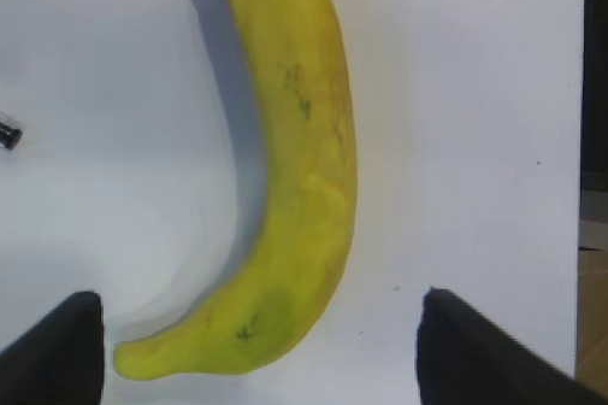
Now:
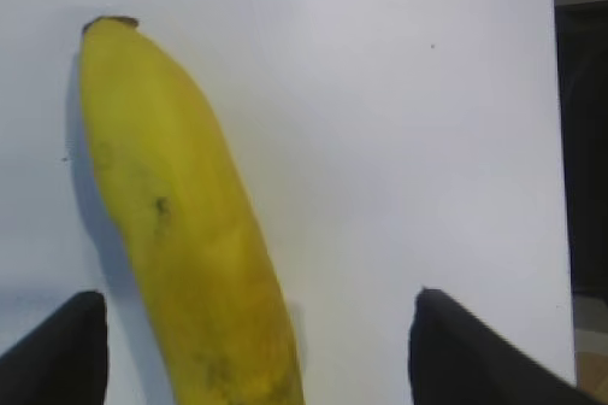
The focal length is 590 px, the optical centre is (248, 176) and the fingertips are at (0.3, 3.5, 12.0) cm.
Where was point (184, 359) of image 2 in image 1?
[267, 66]
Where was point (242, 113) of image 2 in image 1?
out of view
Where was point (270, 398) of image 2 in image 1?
[329, 97]
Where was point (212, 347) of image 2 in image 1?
[289, 58]
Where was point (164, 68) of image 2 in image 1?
out of view
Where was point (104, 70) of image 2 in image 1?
out of view
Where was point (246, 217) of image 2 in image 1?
out of view
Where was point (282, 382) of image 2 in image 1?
[338, 88]
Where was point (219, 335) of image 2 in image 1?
[295, 49]
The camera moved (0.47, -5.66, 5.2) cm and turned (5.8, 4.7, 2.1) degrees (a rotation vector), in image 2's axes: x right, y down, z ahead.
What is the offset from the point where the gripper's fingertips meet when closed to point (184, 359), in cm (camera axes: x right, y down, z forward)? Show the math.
Match in image 1: (267, 66)
Lens distortion: small
Corrected for the turn = (267, 66) rotated by (-5.8, -4.7, -2.1) degrees = (216, 127)
Shift in y = 127 - 359 = -232 px
Pixels from centre = 127 - 176 = -49 px
Depth = (focal length × move down - pixels from centre × move ahead) / shift = (590 × (-5.66) - (-49) × 5.2) / (-232) = (-3339.4 - (-254.8)) / (-232) = -3084.6 / (-232) = 13.3 cm
Right of the camera = (x - centre x) × depth / focal length = (184 - 248) × 13.3 / 590 = -1.4 cm
Down from the camera = (y - centre y) × depth / focal length = (359 - 176) × 13.3 / 590 = 4.1 cm
Offset = (right, down, depth) - fingertips = (-1.4, 4.1, 13.3) - (0.3, 3.5, 12.0) = (-1.7, 0.6, 1.3) cm
Between the fingers? maybe
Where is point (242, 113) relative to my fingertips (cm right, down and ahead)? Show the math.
Match in image 1: out of view, so can't triangulate
Depth ≈ 16.9 cm
Right of the camera = (x - centre x) × depth / focal length = (242 - 248) × 16.9 / 590 = -0.2 cm
Down from the camera = (y - centre y) × depth / focal length = (113 - 176) × 16.9 / 590 = -1.8 cm
Offset = (right, down, depth) - fingertips = (-0.2, -1.8, 16.9) - (0.3, 3.5, 12.0) = (-0.5, -5.3, 4.9) cm
Between the fingers? no
